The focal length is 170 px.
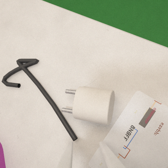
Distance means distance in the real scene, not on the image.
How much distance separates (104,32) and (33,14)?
0.354 feet

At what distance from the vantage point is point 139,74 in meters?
0.17

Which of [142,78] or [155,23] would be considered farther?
[155,23]

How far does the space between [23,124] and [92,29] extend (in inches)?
5.37

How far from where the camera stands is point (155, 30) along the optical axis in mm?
1003

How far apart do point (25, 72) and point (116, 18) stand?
1.03m

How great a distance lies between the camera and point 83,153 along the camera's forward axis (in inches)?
6.51

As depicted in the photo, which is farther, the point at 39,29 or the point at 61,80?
the point at 39,29

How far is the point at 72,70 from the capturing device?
19.0 cm

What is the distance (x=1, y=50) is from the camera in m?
0.23

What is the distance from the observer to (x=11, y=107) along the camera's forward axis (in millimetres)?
206

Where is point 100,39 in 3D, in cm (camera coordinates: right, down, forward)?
(1.8, -5.0, 18.7)

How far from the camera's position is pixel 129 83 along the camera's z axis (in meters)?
0.17

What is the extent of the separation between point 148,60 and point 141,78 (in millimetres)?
19

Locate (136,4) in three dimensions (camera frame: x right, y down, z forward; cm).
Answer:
(33.5, -50.8, 107.9)

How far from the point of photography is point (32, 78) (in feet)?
0.65

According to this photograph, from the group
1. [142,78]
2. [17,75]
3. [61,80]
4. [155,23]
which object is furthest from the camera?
[155,23]
